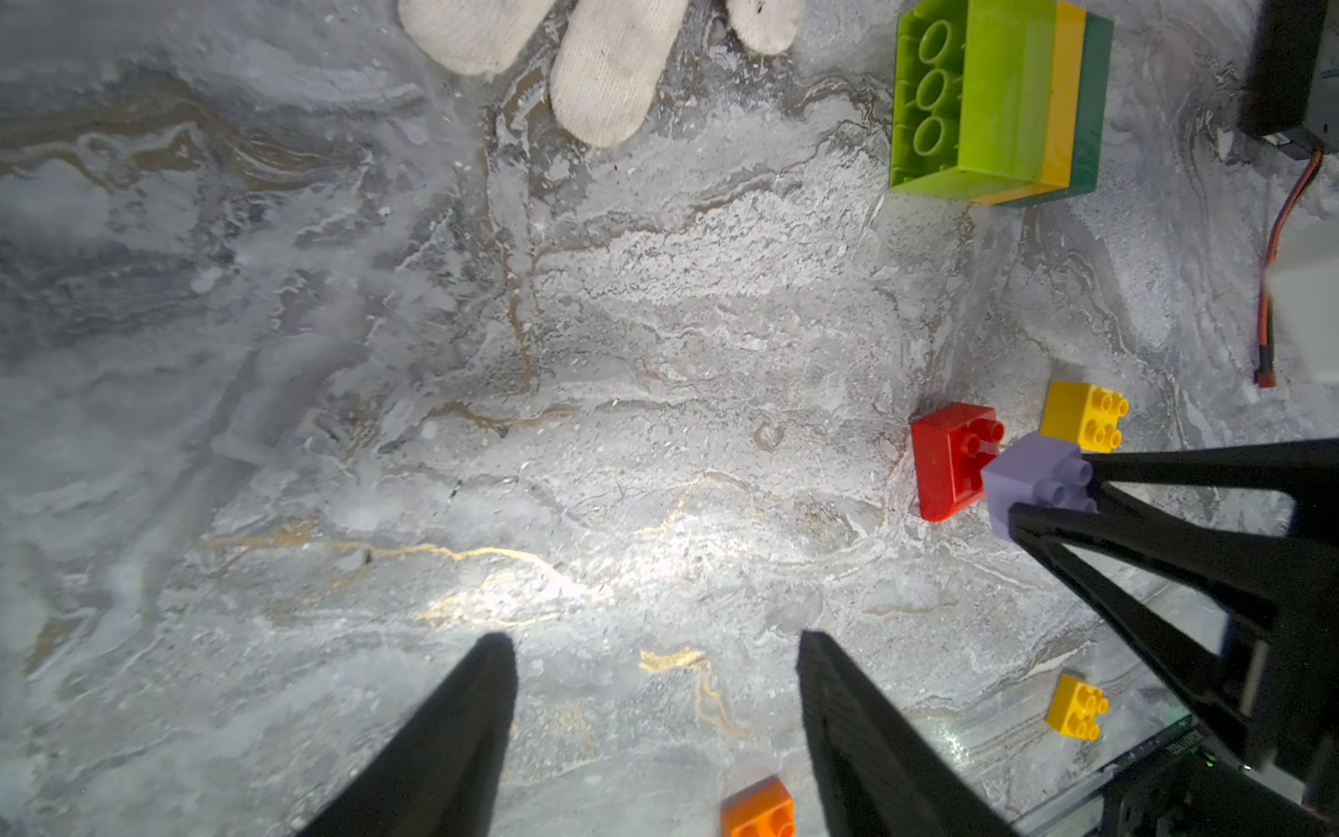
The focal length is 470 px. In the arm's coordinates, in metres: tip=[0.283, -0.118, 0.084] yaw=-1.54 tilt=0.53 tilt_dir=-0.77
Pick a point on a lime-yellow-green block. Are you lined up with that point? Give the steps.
Lime-yellow-green block: at (1005, 95)
Spot straight below the gripper: (576, 530)
Error right in the image ~ 0.162 m
Error up in the image ~ 0.147 m
Image right, in the arm's axes = (cos(yaw), sin(yaw)) = (cos(-1.54), sin(-1.54)) = (0.031, -1.000)
Image up, in the arm's axes = (-sin(yaw), cos(yaw)) = (1.000, 0.031)
Move = error right * image right + error up * image up = 0.162 * (0.031, -1.000) + 0.147 * (1.000, 0.031) = (0.152, -0.157) m
New position = tip + move = (0.283, -0.118) + (0.152, -0.157) = (0.435, -0.275) m
Distance to move = sqrt(0.152**2 + (-0.157)**2) = 0.219 m
Lined up (within 0.02 m)? 0.219 >= 0.02, so no
